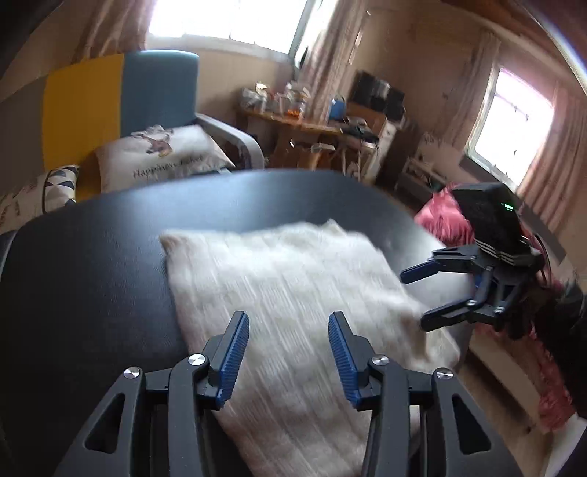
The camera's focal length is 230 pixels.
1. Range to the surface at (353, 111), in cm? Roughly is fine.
180cm, roughly.
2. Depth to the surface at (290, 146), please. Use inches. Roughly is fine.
The depth is 48in.
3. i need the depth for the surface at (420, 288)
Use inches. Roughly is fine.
I'd estimate 13in.
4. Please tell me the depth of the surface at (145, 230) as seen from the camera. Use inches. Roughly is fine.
10in.
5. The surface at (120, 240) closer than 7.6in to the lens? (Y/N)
N
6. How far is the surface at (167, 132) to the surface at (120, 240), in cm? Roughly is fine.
73cm
